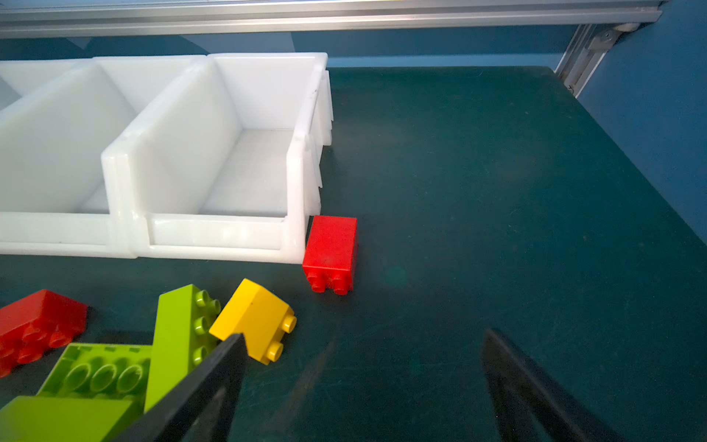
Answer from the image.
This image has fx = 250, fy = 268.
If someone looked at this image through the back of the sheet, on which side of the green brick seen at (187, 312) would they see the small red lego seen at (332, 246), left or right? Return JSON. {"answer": "left"}
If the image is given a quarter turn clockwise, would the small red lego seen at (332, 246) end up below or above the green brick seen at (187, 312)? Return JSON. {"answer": "below"}
